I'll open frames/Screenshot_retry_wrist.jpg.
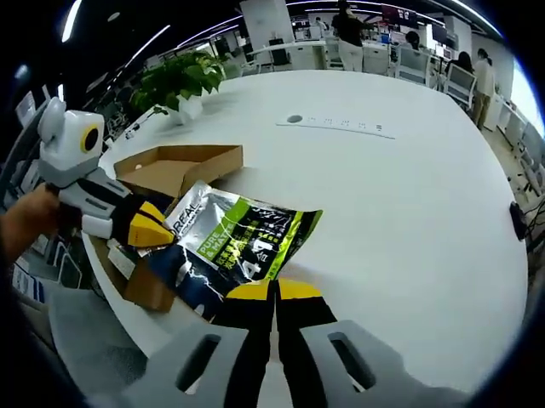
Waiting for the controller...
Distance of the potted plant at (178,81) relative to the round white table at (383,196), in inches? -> roughly 26.2 inches
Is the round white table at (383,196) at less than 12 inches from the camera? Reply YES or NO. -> YES
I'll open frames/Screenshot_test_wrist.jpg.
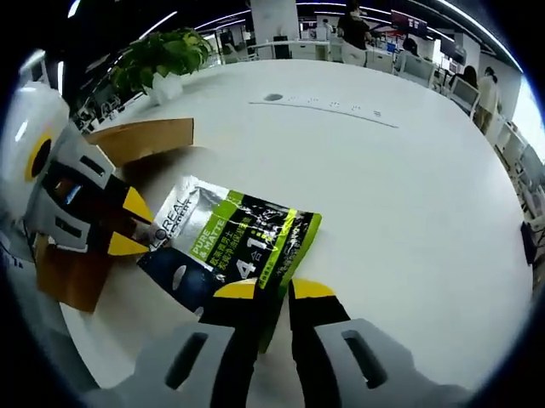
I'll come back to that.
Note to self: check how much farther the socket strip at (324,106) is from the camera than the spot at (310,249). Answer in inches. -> roughly 6.0 inches
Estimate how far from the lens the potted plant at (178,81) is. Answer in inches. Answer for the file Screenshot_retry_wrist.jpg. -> roughly 17.6 inches
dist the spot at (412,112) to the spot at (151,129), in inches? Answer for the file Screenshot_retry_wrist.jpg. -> roughly 44.9 inches
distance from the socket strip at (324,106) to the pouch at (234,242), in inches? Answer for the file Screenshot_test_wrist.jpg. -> roughly 11.2 inches
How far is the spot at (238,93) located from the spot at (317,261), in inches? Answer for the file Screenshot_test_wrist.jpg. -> roughly 16.7 inches
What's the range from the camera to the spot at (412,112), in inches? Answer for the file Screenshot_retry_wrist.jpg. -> roughly 14.6 inches
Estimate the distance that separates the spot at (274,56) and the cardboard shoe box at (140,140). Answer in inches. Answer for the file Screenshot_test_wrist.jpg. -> roughly 192.9 inches
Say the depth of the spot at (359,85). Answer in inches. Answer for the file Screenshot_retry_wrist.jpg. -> roughly 20.4 inches
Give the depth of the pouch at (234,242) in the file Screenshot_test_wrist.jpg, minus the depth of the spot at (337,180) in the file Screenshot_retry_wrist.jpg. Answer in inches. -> -5.2 inches
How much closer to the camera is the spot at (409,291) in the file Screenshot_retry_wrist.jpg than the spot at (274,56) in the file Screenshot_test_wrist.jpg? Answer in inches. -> 130.5 inches
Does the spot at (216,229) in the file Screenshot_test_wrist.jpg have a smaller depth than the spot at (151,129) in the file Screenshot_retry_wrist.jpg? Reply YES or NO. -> YES
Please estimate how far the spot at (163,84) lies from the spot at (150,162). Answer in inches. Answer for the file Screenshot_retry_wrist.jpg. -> roughly 11.1 inches
